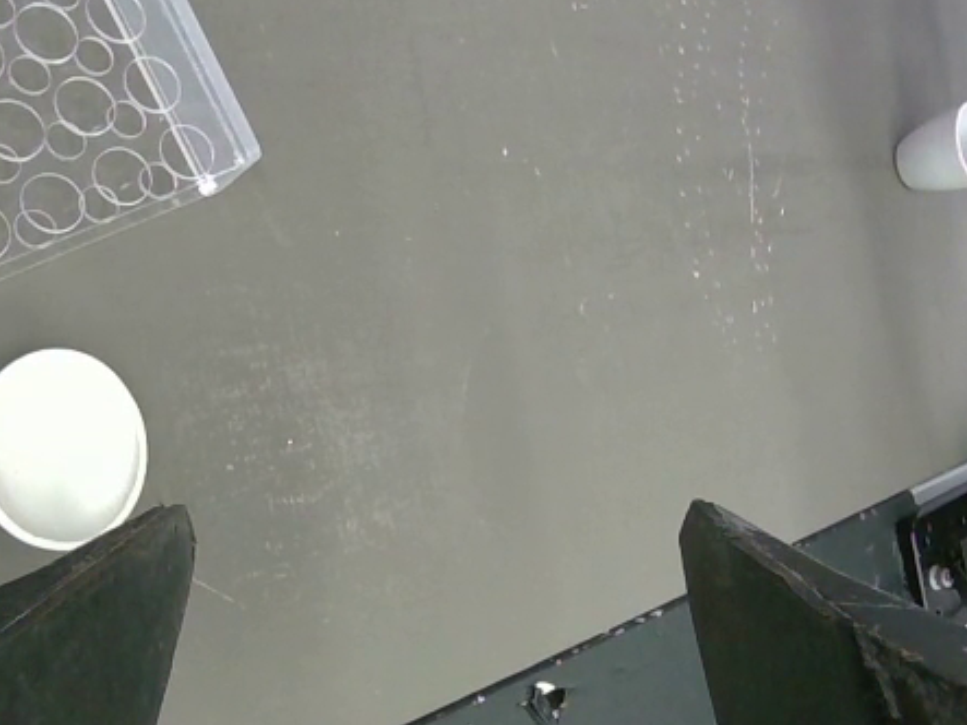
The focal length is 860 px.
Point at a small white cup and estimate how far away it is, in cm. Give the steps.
Pixel: (952, 151)
Edge pixels: (932, 119), (963, 189)
Span in pixels = √((963 - 932)² + (189 - 119)²) = 77 px
True span ≈ 4.1 cm
Distance = focal length · true span / span in pixels = 860 · 4.1 / 77 = 45.8 cm
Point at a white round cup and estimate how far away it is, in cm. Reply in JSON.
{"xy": [55, 442], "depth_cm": 22.1}
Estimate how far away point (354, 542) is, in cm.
28.2
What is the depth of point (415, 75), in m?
0.306
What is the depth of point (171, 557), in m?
0.138
